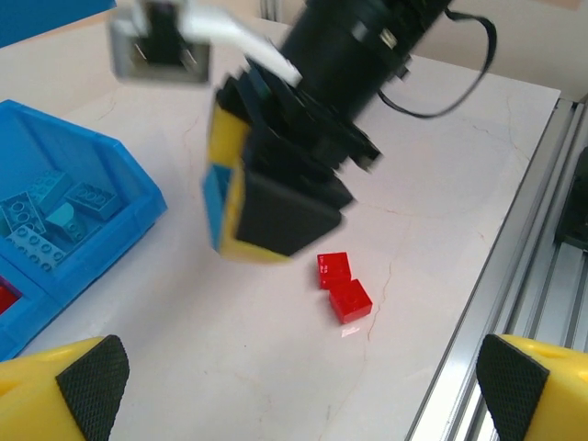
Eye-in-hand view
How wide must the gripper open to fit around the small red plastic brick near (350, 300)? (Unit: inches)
1.4 in.
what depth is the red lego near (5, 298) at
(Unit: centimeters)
36.0 cm.
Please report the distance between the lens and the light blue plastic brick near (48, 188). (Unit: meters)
0.478 m.
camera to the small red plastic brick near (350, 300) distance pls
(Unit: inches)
13.6 in.
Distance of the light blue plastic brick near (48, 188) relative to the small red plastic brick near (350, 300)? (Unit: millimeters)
422 mm.
